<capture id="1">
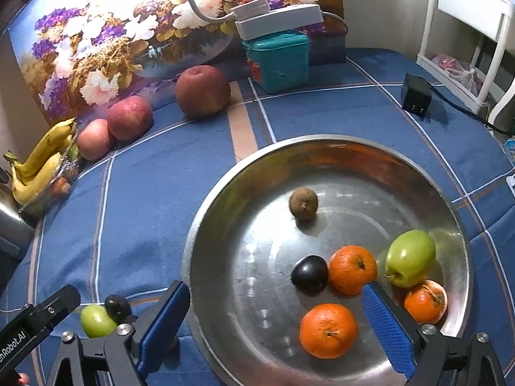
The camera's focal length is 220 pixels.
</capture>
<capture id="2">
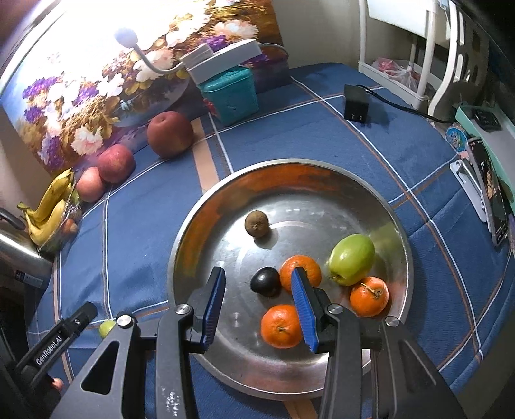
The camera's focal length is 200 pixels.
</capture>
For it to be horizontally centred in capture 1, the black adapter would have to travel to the left.
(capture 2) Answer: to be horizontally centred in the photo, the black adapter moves left.
